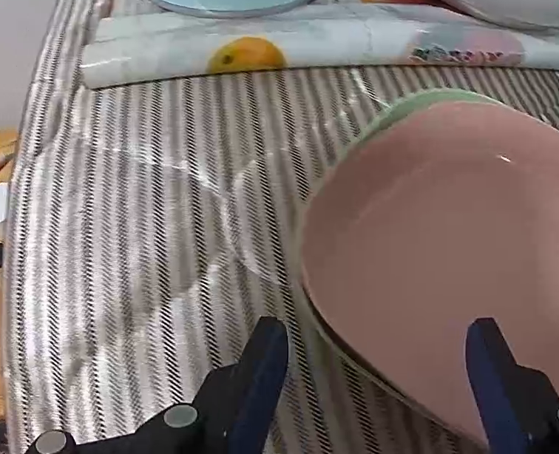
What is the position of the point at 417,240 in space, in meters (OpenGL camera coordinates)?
(0.053, -0.006, -0.171)

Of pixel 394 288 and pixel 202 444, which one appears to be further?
pixel 394 288

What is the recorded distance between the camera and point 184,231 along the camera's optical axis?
185mm

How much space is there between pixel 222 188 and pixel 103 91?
9.0 cm

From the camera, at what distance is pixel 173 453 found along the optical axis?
2.82 inches

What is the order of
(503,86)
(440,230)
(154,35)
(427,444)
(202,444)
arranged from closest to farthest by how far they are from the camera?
(202,444) → (427,444) → (440,230) → (154,35) → (503,86)

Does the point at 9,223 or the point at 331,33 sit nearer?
the point at 9,223

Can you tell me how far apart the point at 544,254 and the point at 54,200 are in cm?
21.5

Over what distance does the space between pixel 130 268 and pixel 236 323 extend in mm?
48

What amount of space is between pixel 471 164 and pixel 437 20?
107mm

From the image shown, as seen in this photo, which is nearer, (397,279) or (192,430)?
(192,430)

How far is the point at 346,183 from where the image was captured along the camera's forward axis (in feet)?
0.55

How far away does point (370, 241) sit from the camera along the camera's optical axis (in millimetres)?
170

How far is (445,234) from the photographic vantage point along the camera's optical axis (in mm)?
173

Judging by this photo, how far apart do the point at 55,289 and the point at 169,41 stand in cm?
12.7

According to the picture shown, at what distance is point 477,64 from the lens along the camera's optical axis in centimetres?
23.7

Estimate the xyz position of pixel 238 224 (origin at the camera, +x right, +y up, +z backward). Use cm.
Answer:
(-1.7, 0.1, -18.8)

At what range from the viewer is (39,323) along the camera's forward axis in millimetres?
162

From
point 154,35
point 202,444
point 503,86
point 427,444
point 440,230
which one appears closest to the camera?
point 202,444

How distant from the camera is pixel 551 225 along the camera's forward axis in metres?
0.17

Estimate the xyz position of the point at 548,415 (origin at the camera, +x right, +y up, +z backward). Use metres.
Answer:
(0.048, -0.036, -0.068)

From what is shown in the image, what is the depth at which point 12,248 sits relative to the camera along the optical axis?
0.579ft

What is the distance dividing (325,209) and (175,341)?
0.07 meters
